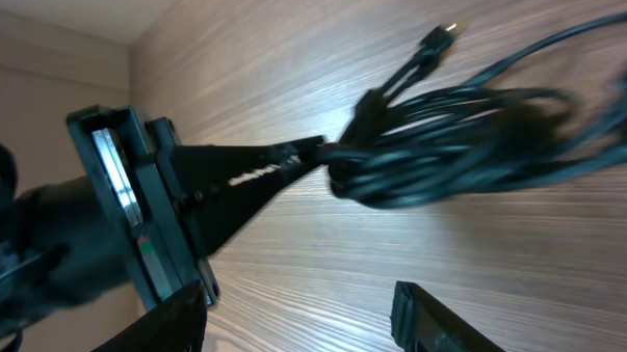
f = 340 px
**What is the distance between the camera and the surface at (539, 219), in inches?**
about 10 in

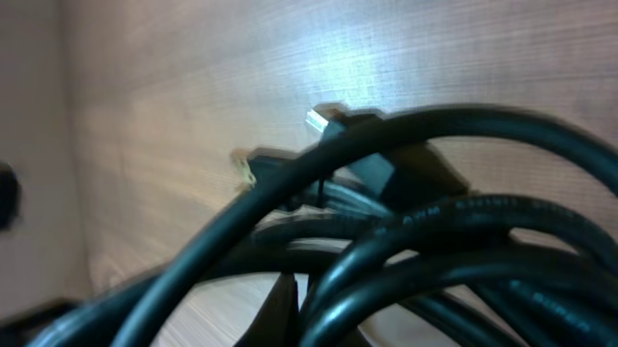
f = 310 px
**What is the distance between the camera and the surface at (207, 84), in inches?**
about 12 in

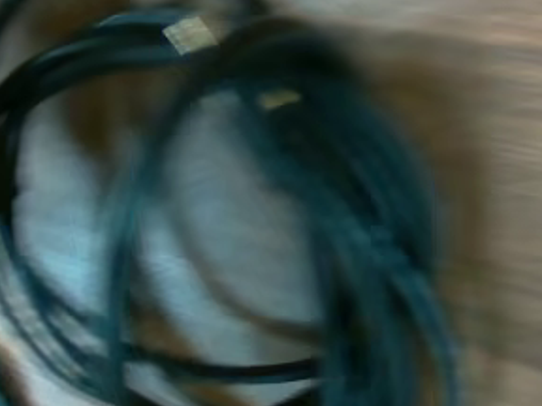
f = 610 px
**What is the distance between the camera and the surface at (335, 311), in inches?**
about 6 in

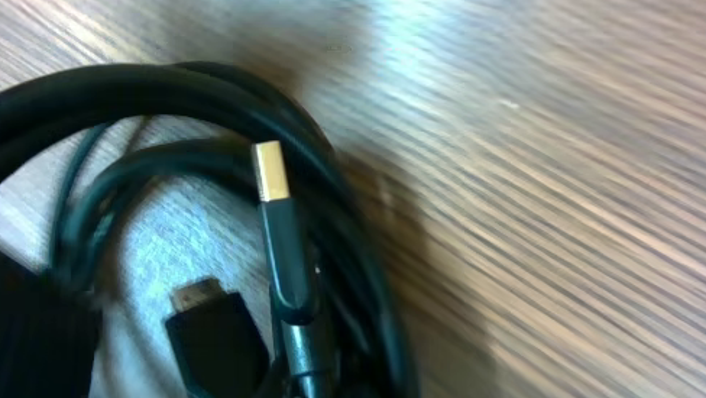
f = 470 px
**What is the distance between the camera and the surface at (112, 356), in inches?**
about 6 in

